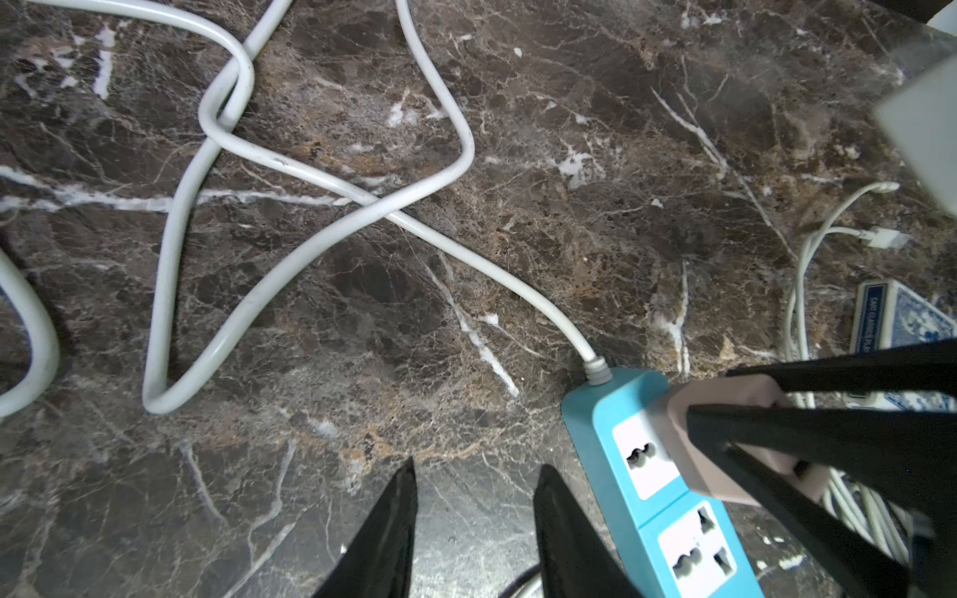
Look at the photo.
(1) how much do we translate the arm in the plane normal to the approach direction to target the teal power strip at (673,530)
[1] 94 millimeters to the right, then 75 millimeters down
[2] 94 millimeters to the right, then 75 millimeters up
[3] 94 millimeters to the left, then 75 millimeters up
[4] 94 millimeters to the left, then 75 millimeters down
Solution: 1
